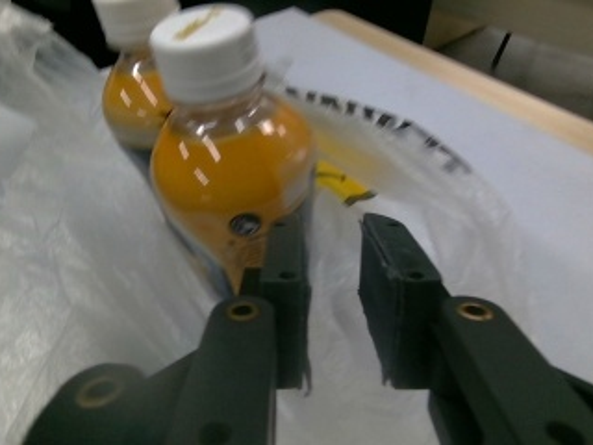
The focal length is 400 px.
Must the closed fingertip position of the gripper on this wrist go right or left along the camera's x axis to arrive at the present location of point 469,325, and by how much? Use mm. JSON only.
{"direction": "right", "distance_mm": 19}

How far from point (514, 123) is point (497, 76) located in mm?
1613

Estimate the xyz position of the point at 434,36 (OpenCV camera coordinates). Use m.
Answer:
(0.648, -0.875, 1.878)

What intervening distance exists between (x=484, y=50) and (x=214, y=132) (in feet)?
6.861

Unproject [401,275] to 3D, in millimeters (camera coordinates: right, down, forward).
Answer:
(20, 10, 77)

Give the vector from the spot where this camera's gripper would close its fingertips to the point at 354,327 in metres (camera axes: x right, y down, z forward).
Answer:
(0.022, 0.049, 0.102)

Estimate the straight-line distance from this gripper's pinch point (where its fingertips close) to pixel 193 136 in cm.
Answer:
5.3

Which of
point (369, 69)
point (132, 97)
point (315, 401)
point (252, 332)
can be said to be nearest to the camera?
point (252, 332)

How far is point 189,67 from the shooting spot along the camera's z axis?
10.8 centimetres

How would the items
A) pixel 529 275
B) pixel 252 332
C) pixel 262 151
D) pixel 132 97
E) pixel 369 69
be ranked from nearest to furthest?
pixel 252 332 < pixel 262 151 < pixel 132 97 < pixel 529 275 < pixel 369 69

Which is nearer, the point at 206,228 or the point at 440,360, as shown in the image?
the point at 440,360

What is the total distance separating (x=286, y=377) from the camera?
0.078 meters

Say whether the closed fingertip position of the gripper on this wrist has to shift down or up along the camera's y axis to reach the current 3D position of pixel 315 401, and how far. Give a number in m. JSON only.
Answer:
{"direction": "down", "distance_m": 0.081}

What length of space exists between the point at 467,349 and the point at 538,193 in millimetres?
265

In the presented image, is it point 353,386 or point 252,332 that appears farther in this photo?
point 353,386

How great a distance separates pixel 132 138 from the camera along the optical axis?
0.547 feet

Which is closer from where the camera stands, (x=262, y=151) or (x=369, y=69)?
(x=262, y=151)

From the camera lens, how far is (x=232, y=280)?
15.7 cm

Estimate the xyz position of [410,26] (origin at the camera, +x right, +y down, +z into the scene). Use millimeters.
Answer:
(378, -648, 1327)

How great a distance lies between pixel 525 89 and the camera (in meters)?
1.611

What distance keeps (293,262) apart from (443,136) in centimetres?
29.1

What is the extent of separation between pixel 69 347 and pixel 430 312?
8.37 inches

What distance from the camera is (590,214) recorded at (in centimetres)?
26.2

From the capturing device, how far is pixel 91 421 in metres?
0.052

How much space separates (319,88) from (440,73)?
139 mm

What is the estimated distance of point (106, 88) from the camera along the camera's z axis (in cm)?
17.1

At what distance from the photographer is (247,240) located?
13.6 centimetres
